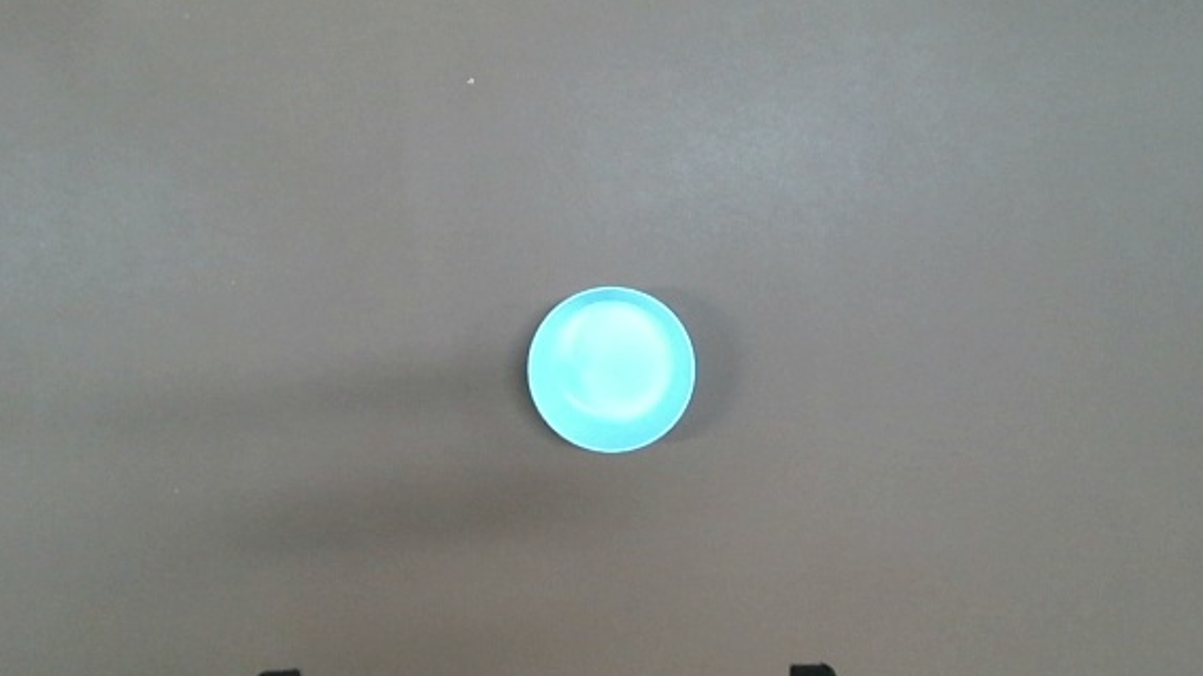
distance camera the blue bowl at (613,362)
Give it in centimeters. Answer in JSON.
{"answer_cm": 62.5}
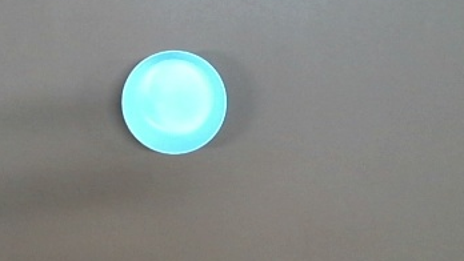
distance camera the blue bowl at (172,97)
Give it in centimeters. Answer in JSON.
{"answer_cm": 62.5}
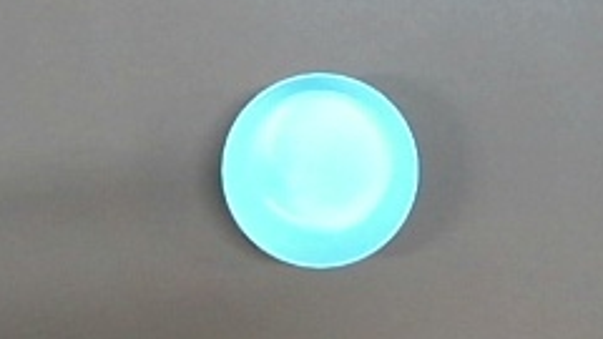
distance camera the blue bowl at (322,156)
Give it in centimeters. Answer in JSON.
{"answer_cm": 62.9}
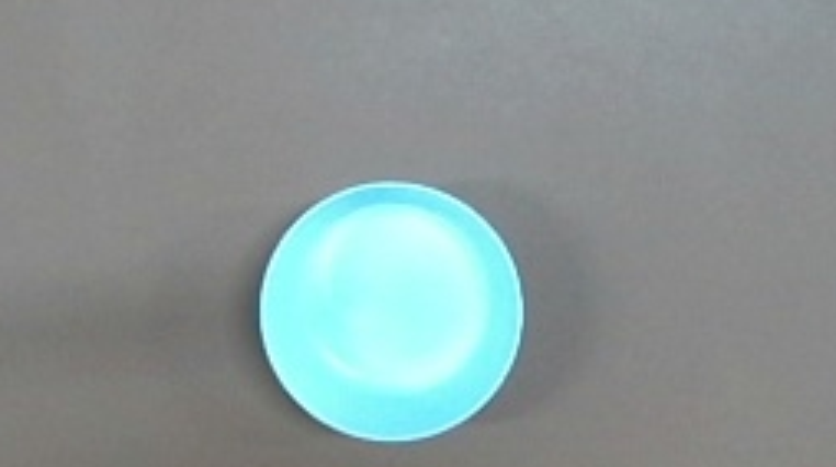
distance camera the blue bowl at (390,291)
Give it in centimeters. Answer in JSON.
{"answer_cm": 61.6}
